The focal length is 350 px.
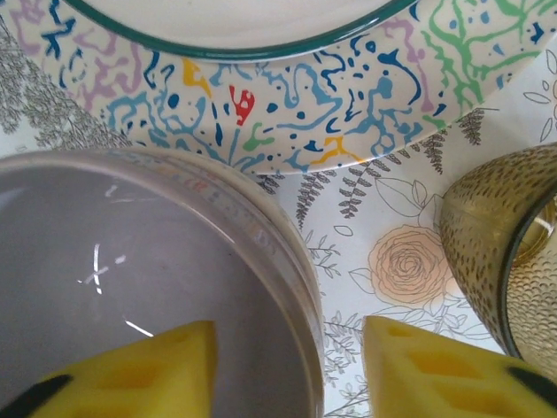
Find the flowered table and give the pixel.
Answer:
(393, 261)

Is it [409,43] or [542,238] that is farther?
[542,238]

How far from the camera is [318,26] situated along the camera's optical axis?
11.4cm

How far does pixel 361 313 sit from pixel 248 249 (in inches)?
4.58

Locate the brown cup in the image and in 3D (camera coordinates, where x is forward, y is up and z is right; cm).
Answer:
(508,251), at (7.9, -1.0, 5.4)

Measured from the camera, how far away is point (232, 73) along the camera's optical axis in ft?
0.46

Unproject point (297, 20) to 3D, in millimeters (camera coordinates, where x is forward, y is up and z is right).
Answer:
(118, 65, 7)

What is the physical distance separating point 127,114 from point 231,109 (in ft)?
0.14

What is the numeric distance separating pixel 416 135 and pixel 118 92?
12.1 cm

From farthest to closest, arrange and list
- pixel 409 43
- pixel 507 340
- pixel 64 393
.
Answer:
pixel 409 43
pixel 507 340
pixel 64 393

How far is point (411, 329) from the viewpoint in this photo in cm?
8.1

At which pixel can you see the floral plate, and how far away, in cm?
(349, 110), 13.7 cm

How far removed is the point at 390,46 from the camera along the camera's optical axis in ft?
0.43

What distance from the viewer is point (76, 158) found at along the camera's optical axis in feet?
0.24

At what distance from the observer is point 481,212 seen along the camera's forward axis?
9.7 centimetres

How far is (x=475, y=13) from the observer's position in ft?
0.41

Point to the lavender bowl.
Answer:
(128,251)

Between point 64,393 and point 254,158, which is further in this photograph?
point 254,158

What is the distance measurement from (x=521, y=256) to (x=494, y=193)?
80mm

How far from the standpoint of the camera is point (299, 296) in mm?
77

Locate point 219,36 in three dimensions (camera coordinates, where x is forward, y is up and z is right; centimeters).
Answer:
(11.8, 5.9, -2.0)
